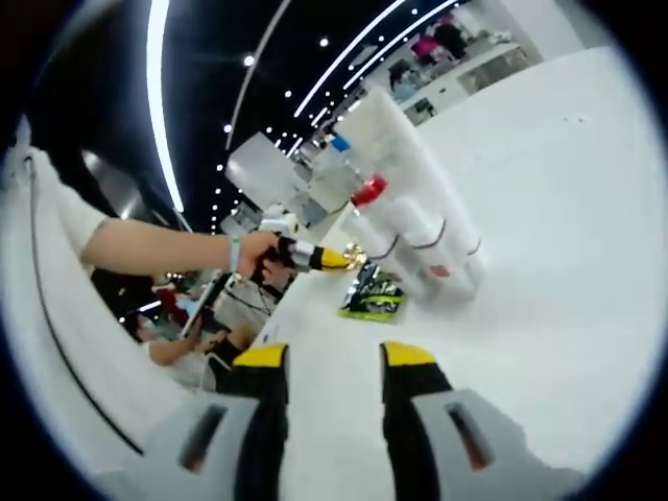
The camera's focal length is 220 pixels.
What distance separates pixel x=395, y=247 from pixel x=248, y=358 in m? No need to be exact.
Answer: 0.15
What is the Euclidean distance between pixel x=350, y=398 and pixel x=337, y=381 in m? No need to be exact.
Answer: 0.03
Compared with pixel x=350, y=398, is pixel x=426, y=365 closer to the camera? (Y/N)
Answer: Y.
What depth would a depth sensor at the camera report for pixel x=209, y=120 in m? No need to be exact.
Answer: 2.63
